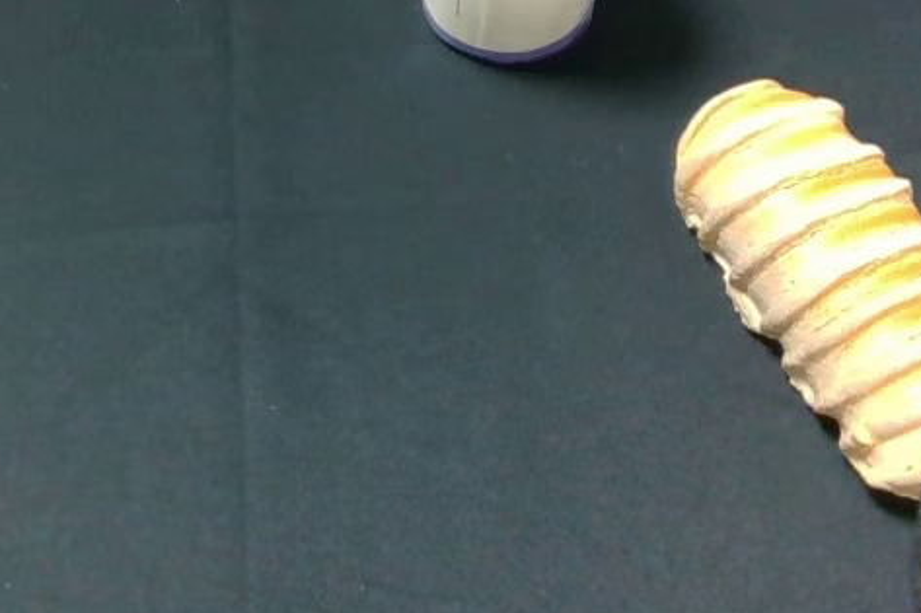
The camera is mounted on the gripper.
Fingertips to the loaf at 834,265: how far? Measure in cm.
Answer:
Close to 25.9 cm.
